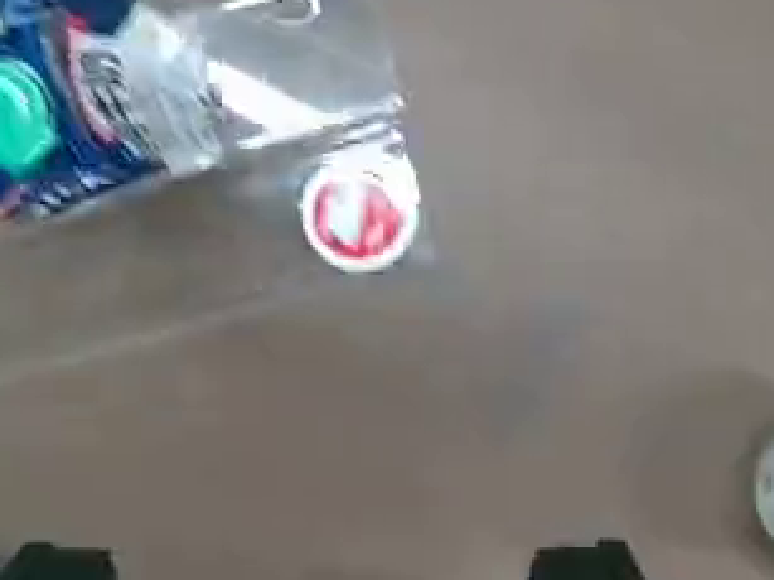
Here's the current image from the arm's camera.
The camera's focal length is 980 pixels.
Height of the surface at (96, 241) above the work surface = 0.0 centimeters
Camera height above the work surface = 58.1 centimeters
